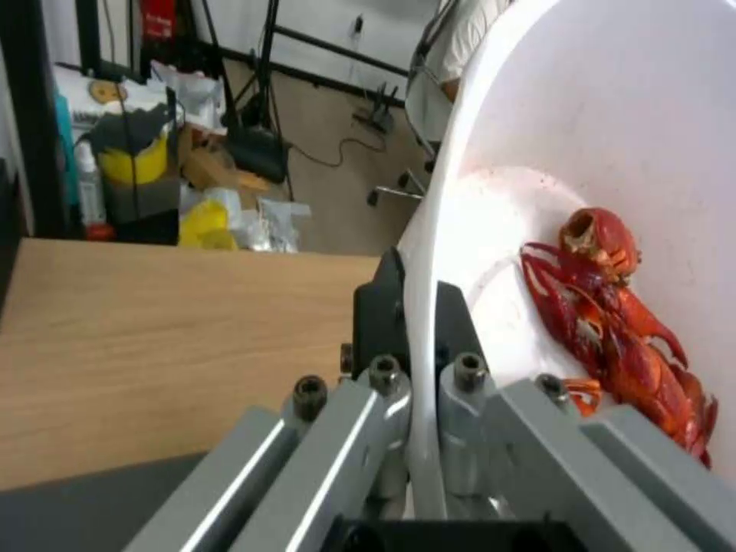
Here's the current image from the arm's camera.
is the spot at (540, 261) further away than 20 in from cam No
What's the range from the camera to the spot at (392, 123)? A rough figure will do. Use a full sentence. Seen from the camera, the spot at (392, 123) lies at a depth of 303 cm.
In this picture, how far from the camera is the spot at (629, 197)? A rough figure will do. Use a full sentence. Looking through the camera, the spot at (629, 197) is about 22 cm away.
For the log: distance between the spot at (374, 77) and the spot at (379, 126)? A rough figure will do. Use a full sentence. The distance from the spot at (374, 77) to the spot at (379, 126) is 29 cm.
